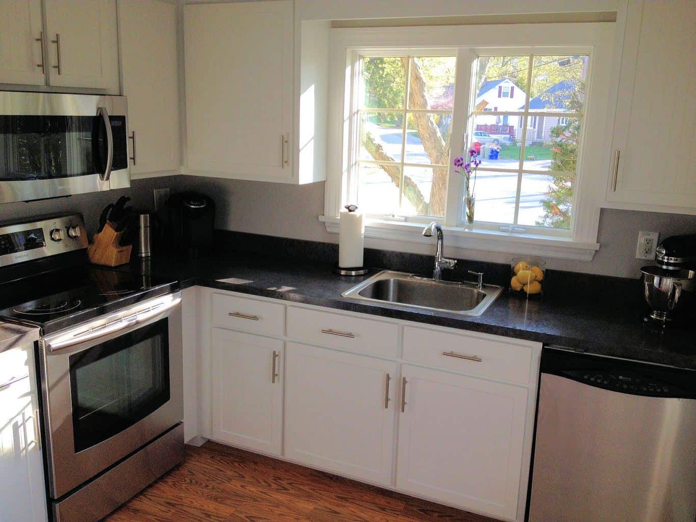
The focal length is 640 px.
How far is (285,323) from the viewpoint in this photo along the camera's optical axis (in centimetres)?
271

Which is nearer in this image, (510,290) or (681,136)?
(681,136)

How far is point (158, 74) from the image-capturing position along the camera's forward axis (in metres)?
2.91

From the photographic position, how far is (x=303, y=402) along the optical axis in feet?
9.00

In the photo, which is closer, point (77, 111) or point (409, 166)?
point (77, 111)

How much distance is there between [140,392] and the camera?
2.58 metres

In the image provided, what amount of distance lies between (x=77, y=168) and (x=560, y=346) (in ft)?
6.33

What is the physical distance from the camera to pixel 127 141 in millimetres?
2746

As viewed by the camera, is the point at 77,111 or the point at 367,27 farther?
the point at 367,27

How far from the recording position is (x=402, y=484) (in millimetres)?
2633

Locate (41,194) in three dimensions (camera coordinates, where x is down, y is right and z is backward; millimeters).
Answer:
(-242, -1123, -2342)

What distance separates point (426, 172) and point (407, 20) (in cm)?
68

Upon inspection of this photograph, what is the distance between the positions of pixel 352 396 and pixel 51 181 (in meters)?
1.43

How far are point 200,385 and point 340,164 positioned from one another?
48.4 inches

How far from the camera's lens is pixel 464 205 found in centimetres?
296

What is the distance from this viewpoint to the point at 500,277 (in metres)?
2.87

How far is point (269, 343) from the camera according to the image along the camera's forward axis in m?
2.76

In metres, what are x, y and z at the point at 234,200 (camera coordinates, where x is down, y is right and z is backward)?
(-0.32, -0.60, -3.40)

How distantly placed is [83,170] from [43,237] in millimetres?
400

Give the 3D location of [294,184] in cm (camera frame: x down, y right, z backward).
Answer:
(-37, -26, -311)

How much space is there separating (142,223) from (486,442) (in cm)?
183
